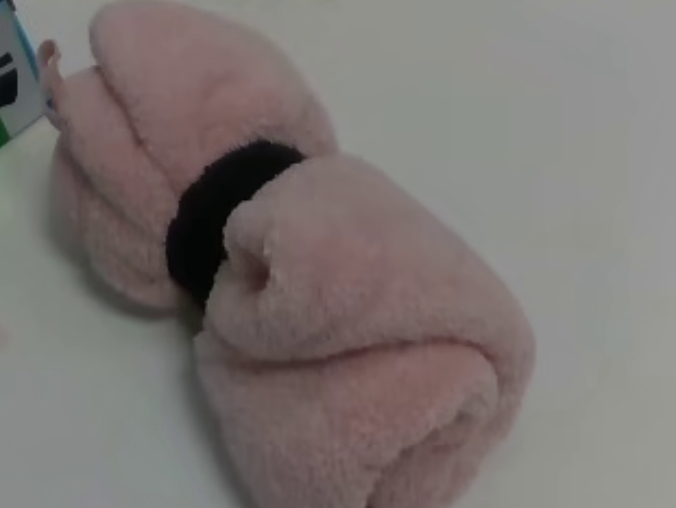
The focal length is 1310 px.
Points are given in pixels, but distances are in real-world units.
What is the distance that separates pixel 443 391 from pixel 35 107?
209 millimetres

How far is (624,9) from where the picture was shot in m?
0.547

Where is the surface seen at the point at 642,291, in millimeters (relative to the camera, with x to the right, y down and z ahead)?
(105, 13, 453)

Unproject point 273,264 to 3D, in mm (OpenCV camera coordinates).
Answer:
(-17, 3, 346)

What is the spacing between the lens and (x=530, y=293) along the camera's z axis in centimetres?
45.5

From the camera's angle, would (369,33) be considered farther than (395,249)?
Yes

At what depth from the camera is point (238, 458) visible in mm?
377

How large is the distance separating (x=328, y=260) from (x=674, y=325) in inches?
6.02

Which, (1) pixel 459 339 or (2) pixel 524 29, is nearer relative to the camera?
(1) pixel 459 339

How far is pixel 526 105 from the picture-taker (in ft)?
1.689

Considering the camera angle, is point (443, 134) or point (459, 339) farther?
point (443, 134)

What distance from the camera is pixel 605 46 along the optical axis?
0.534m

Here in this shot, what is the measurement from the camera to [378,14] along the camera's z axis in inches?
21.73

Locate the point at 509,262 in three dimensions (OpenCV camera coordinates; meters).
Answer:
(0.060, 0.003, 0.463)

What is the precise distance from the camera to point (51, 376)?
43.3 cm

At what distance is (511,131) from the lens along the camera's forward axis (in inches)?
19.95

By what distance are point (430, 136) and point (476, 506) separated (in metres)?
0.163

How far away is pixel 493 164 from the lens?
0.496 meters

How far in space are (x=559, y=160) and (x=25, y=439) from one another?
0.220 metres

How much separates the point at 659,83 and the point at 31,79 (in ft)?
0.781

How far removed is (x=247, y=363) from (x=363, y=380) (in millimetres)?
36
